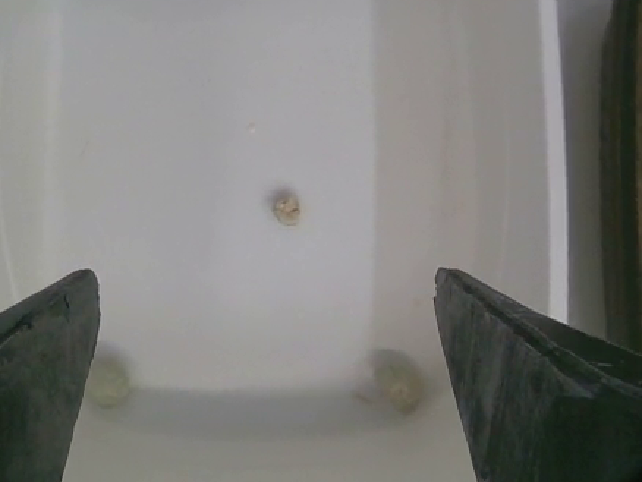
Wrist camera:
What distance separates the spot at (38, 194) from the camera? (in centimeters)
Answer:
around 37 cm
In this picture, how far from the camera is the white tub near (548, 154)? (in centimeters)
Answer:
around 29 cm
Checking: how far is the spot at (500, 110) from my camera right now? (in centimeters)
Answer:
around 34 cm
Which sits closer to the camera, the spot at (81, 296) or the spot at (463, 93), in this frame?
Answer:
the spot at (81, 296)
What's the camera's distance to the spot at (428, 157)? (in centimeters)
Answer:
around 38 cm
What is the distance between the camera and the spot at (219, 290)? (in centimeters)
Answer:
around 38 cm
what is distance of the spot at (283, 352) to the camera
(in centimeters)
Answer:
around 38 cm
